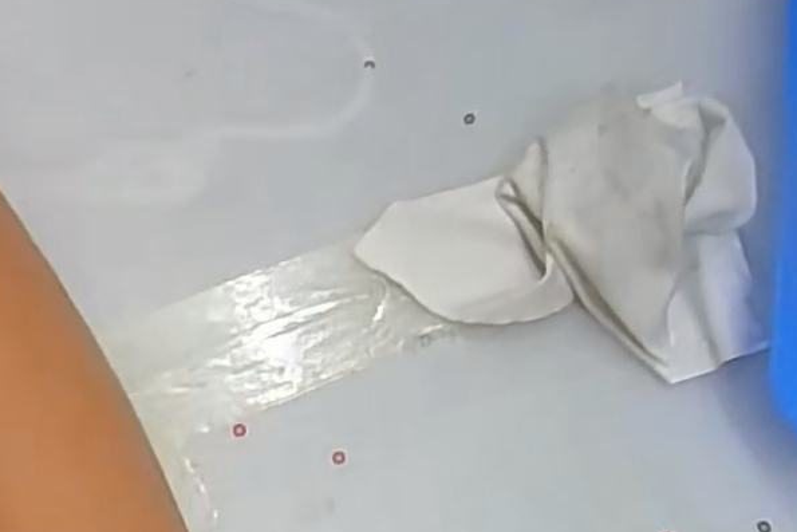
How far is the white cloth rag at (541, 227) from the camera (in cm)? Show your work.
Opposite edges: (356, 253), (746, 256)
Physical size ≈ 12.0 cm
Apparent size = √((746 − 356)² + (256 − 253)²) = 390 px
Focal length ≈ 930 px
Depth = focal length × physical size ÷ apparent size = 930 × 12.0 ÷ 390 = 28.6 cm
